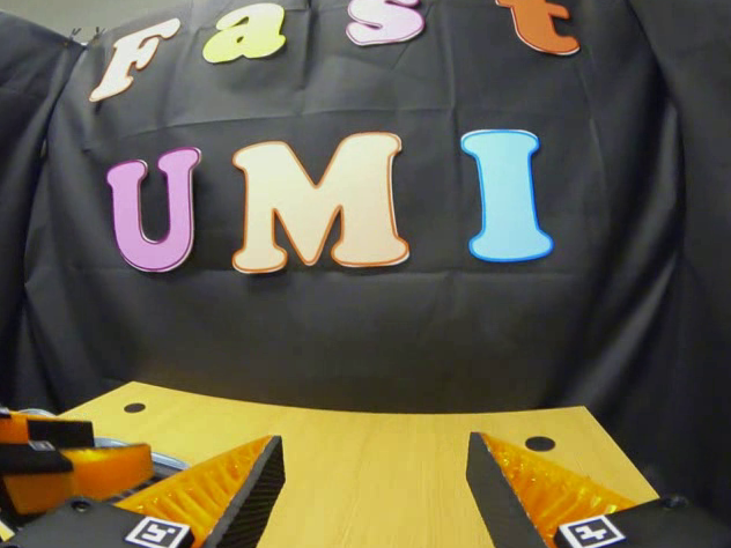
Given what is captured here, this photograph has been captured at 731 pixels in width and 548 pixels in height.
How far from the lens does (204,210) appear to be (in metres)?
0.81

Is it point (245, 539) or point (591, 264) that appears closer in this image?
point (245, 539)

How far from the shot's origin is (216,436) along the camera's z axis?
2.182 feet

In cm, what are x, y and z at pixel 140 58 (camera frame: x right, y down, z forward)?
(-74.2, -80.6, 83.7)

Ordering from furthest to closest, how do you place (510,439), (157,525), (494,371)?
(494,371) → (510,439) → (157,525)

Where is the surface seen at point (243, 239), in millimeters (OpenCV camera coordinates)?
(-277, -89, 804)

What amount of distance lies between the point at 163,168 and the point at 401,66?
0.66 m

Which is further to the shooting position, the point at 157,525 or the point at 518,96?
the point at 518,96

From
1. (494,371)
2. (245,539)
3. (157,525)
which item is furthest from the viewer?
(494,371)

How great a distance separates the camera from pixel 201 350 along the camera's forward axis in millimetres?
845

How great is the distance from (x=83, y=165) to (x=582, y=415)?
5.173 ft

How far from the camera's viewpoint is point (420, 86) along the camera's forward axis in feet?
2.45

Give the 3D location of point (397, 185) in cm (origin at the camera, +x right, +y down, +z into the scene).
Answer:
(6.7, -21.4, 76.5)

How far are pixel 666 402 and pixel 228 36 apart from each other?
5.412 ft

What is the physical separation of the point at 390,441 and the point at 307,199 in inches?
23.59

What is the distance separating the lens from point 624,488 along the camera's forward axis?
1.287 feet

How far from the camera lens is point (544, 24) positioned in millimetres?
679

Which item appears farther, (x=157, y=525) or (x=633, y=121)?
(x=633, y=121)

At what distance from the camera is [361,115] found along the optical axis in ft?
2.53

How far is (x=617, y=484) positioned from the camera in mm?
407

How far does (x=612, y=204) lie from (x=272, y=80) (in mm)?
866

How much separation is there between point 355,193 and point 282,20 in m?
0.65

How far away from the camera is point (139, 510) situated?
0.240ft
